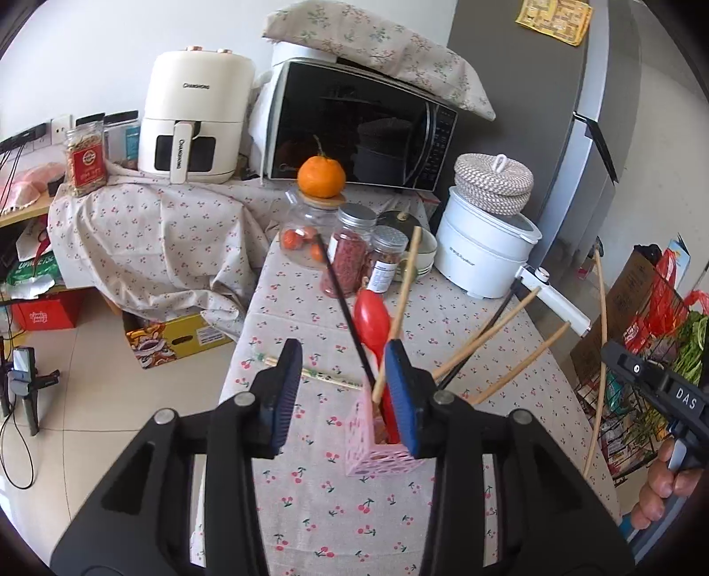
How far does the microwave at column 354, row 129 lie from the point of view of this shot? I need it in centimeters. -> 50.8 cm.
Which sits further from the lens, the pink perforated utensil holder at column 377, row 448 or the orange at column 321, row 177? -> The orange.
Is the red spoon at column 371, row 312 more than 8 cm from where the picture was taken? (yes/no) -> Yes.
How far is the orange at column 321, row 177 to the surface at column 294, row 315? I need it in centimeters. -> 22.2 cm.
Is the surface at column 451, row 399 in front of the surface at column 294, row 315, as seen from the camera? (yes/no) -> Yes.
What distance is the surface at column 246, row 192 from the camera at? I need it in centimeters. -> 51.8 cm.
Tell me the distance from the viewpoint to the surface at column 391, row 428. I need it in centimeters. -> 20.4 cm.
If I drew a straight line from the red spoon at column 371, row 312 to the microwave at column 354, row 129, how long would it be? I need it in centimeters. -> 46.0 cm.
